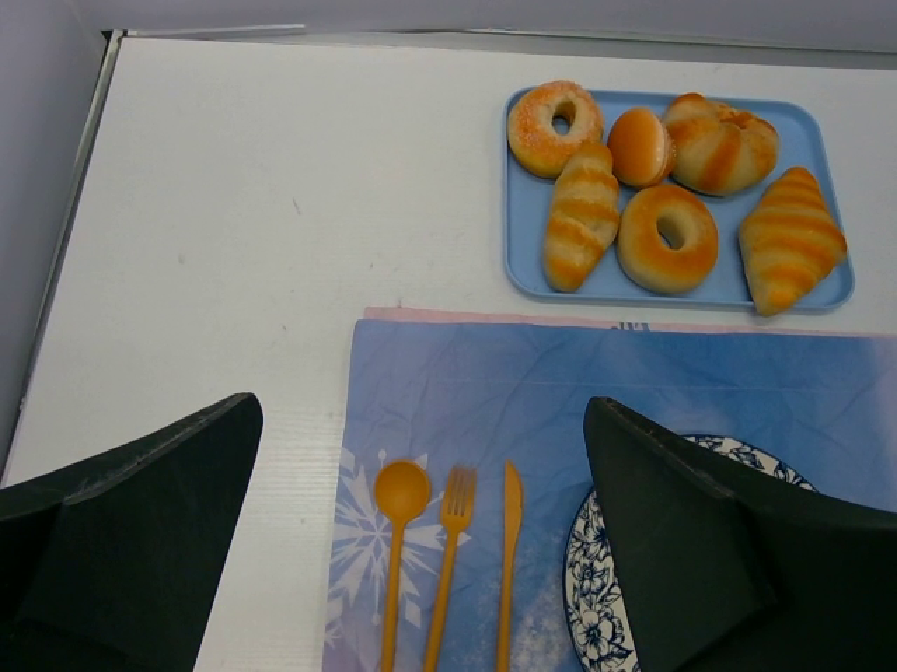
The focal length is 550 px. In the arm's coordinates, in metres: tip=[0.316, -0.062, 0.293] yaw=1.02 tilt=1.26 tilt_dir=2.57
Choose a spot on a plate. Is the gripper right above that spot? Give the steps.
Plate: at (593, 598)
Where the gripper would land: (416, 503)
Error right in the image: about 0.124 m
Error up in the image: about -0.064 m
Image right, in the arm's axes = (cos(yaw), sin(yaw)) = (cos(1.02), sin(1.02)) = (0.523, 0.852)
Image up, in the arm's axes = (-sin(yaw), cos(yaw)) = (-0.852, 0.523)
Move = error right * image right + error up * image up = 0.124 * (0.523, 0.852) + (-0.064) * (-0.852, 0.523) = (0.119, 0.072) m
New position = tip + move = (0.316, -0.062) + (0.119, 0.072) = (0.435, 0.010) m
Distance to move = sqrt(0.119^2 + 0.072^2) = 0.139 m
Lined up (within 0.02 m)? 0.139 >= 0.02, so no
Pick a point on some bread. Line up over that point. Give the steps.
Bread: at (792, 244)
Where the gripper would land: (416, 503)
Error right in the image: about 0.296 m
Error up in the image: about 0.196 m
Image right, in the arm's axes = (cos(yaw), sin(yaw)) = (cos(1.02), sin(1.02)) = (0.523, 0.852)
Image up, in the arm's axes = (-sin(yaw), cos(yaw)) = (-0.852, 0.523)
Move = error right * image right + error up * image up = 0.296 * (0.523, 0.852) + 0.196 * (-0.852, 0.523) = (-0.012, 0.355) m
New position = tip + move = (0.316, -0.062) + (-0.012, 0.355) = (0.304, 0.293) m
Distance to move = sqrt((-0.012)^2 + 0.355^2) = 0.355 m
Lined up before moving (within 0.02 m)? 0.355 >= 0.02, so no
